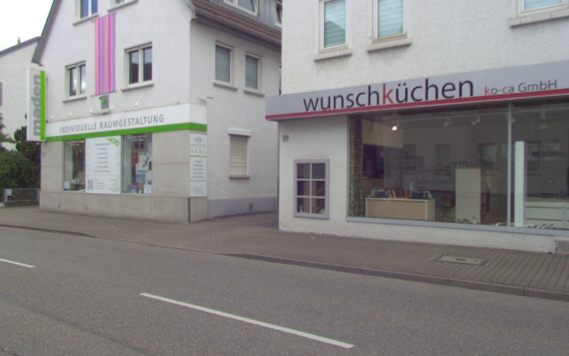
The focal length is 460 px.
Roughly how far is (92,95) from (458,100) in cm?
1395

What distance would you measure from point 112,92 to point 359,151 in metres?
10.3

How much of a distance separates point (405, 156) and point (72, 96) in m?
13.7

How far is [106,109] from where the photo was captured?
1742 centimetres

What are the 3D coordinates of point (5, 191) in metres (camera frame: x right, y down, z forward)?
(-14.34, 0.65, 22.70)

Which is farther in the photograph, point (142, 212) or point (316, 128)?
point (142, 212)

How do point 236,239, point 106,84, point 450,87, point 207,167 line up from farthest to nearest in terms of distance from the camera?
point 106,84
point 207,167
point 236,239
point 450,87

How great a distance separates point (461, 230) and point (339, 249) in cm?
260

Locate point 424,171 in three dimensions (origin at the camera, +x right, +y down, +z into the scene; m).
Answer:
(4.17, -0.18, 14.42)

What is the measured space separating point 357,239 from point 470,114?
12.9 feet

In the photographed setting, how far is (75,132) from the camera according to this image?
1849 centimetres

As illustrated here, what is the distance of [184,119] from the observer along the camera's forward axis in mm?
14890

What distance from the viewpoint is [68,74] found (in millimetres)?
19270

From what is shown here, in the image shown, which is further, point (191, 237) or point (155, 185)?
point (155, 185)

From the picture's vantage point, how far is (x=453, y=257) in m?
8.88

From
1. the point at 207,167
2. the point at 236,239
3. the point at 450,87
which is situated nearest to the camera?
the point at 450,87

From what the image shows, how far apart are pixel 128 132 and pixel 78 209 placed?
4368 millimetres

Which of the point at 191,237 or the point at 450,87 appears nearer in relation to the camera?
the point at 450,87

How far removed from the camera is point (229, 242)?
1118 centimetres

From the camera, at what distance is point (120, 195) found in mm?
16741

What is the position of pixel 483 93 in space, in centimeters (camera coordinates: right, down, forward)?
(385, -162, 949)

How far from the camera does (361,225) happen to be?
11.5 meters

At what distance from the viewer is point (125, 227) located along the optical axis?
14.0 meters
